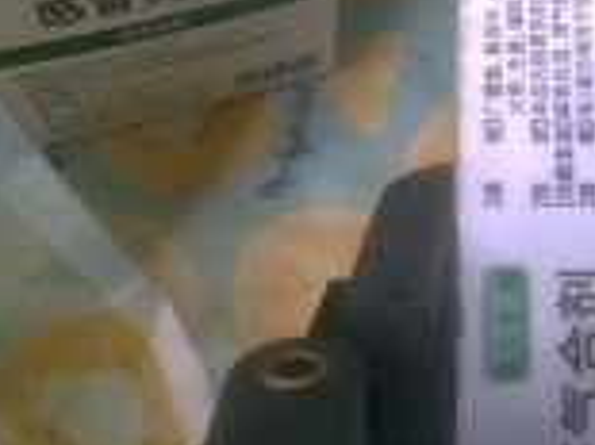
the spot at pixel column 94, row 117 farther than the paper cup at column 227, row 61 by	can't see any paper cup
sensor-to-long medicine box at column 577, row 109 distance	0.080 m
